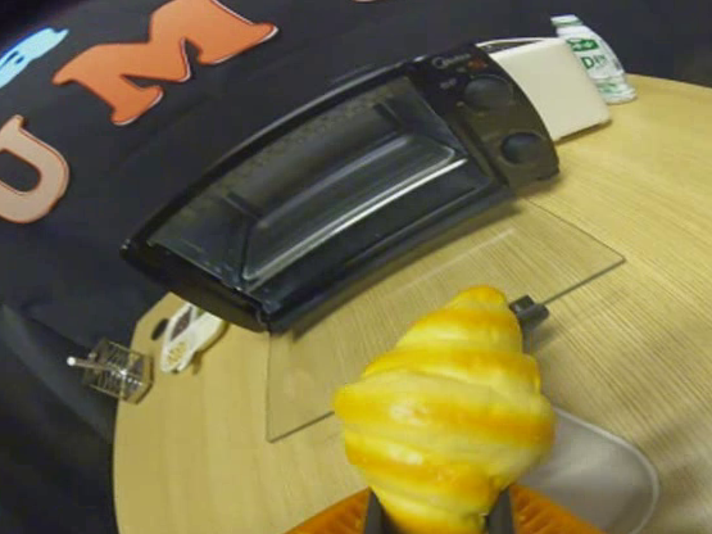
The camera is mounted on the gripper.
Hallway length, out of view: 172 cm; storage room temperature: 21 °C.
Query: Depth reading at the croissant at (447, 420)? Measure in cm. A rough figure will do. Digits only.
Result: 11
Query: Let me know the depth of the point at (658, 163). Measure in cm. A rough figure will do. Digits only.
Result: 29
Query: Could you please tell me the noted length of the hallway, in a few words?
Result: 172 cm
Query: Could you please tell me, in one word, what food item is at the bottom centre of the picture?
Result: Croissant
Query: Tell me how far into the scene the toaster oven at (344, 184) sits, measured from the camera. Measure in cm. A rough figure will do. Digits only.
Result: 43
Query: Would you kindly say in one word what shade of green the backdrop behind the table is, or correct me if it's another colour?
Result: Black
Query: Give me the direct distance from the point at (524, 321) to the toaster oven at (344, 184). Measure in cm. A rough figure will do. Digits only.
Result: 26
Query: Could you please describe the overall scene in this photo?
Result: A gripper is holding a golden croissant above a light wooden table, with a black toaster oven lying in front of it on the tabletop. A clear glass-like panel extends from the oven, and a few small items sit near the table's edges. Behind the table is a dark backdrop decorated with large orange letters.
